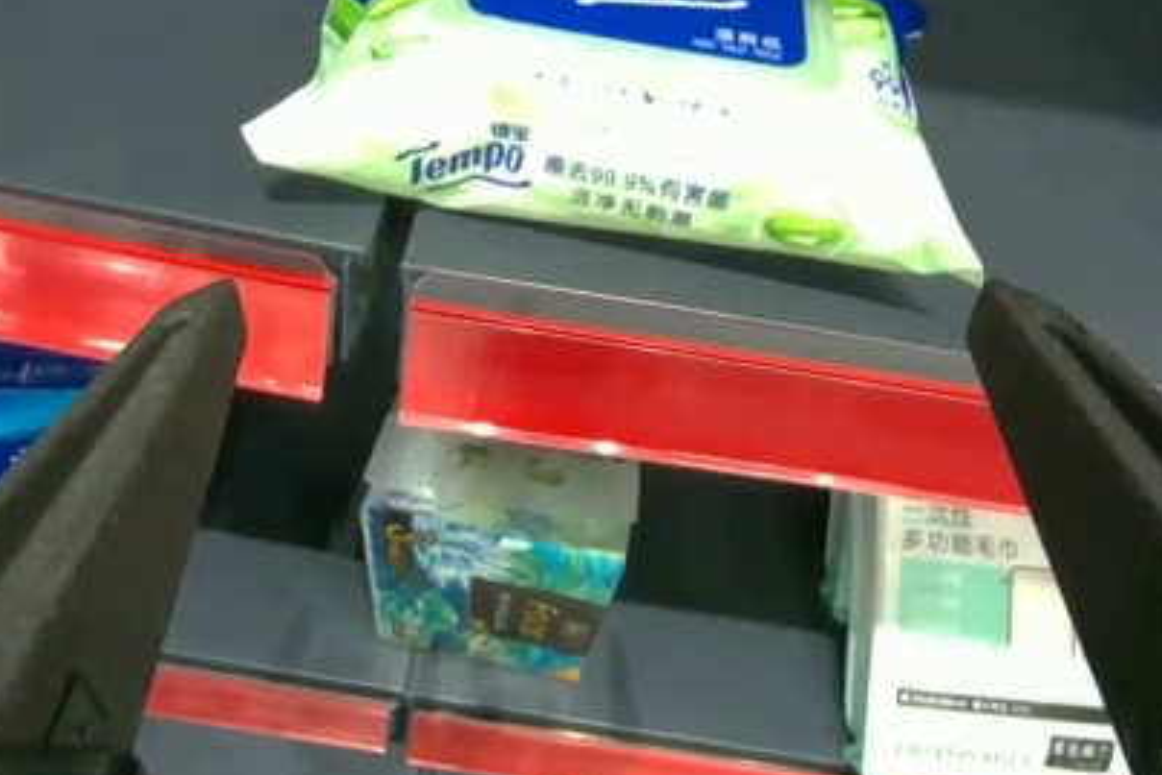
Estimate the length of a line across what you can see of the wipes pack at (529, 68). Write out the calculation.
Actual span: about 18.0 cm
Endpoints: (317, 39), (919, 123)
Apparent span = sqrt((919 - 317)^2 + (123 - 39)^2) = 608 px
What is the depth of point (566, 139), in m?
0.26
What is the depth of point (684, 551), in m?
0.66
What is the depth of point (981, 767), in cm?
55.3
